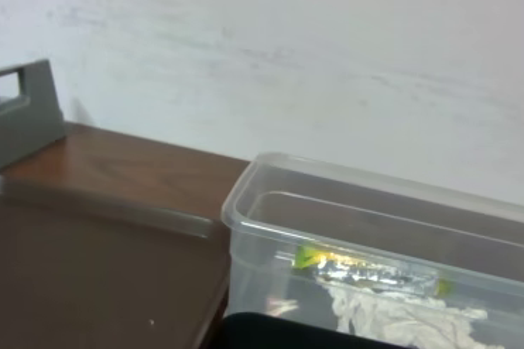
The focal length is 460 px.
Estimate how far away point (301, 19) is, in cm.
52.8
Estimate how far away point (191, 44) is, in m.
0.56
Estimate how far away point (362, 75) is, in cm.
54.5
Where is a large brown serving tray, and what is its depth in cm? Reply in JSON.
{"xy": [20, 293], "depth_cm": 33.8}
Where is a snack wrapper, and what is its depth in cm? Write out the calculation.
Location: (367, 269)
Endpoints: (294, 258), (450, 292)
Apparent size = √((450 - 294)² + (292 - 258)²) = 160 px
Actual size ≈ 10.3 cm
Depth = focal length × actual size / apparent size = 460 × 10.3 / 160 = 29.6 cm
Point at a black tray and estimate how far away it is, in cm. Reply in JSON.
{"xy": [274, 341], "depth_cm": 30.9}
